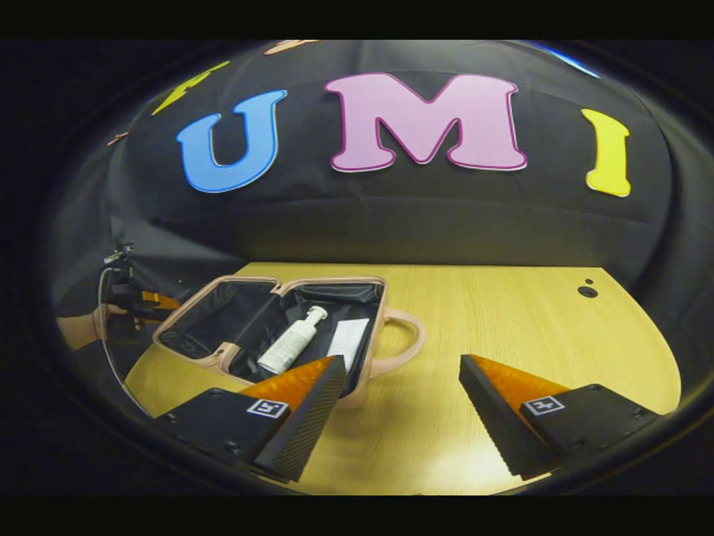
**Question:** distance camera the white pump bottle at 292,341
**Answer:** 0.337 metres

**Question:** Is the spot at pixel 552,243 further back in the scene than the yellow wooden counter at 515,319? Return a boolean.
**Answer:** True

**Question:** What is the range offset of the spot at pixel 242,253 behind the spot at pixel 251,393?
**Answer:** 0.553 metres

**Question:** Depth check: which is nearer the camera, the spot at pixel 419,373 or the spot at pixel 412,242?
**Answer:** The spot at pixel 419,373

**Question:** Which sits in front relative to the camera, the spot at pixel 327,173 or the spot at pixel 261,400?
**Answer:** The spot at pixel 261,400

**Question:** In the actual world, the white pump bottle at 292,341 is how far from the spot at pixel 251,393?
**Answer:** 0.265 metres

